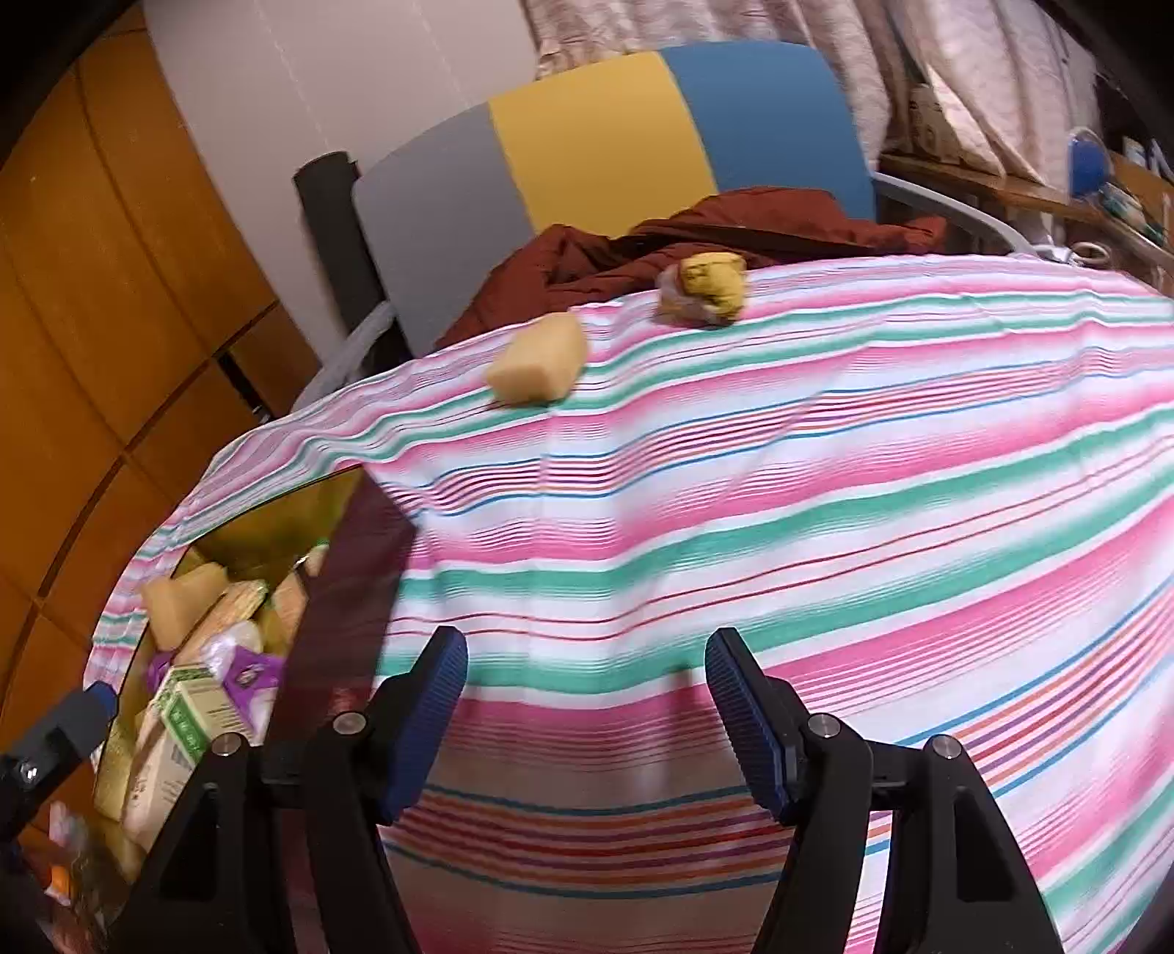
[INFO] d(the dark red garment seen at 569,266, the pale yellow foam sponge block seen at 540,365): 343 millimetres
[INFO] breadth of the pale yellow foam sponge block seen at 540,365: 73 millimetres
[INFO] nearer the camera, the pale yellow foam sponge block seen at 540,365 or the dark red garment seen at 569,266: the pale yellow foam sponge block
